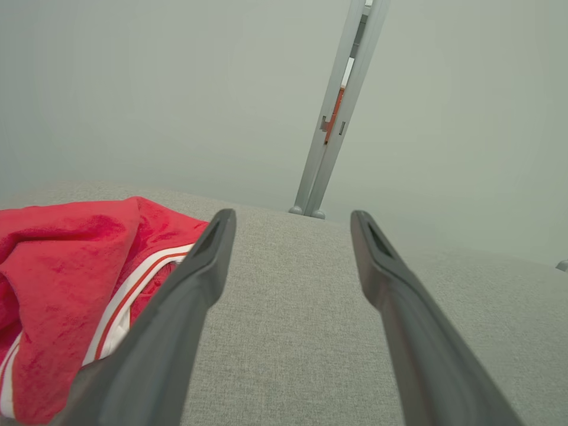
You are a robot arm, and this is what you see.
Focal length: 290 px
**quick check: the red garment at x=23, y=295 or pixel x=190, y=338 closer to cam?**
pixel x=190, y=338

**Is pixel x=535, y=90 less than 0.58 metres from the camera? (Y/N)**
N.

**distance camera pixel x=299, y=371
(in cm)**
It's 25.0 centimetres away.

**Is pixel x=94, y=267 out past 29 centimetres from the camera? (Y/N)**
N.

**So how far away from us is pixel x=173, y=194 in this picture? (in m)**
It's 0.478 metres away.

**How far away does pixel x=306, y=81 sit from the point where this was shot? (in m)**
0.686 metres.

